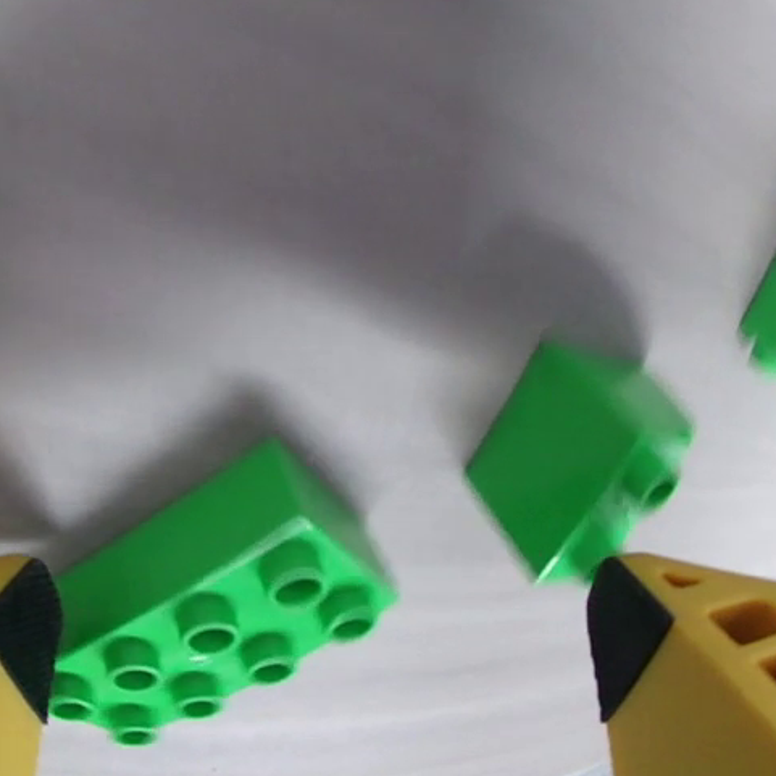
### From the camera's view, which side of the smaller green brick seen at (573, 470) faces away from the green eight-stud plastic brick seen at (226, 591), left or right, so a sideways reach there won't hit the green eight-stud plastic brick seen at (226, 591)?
right

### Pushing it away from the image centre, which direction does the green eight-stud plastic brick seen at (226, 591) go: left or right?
left

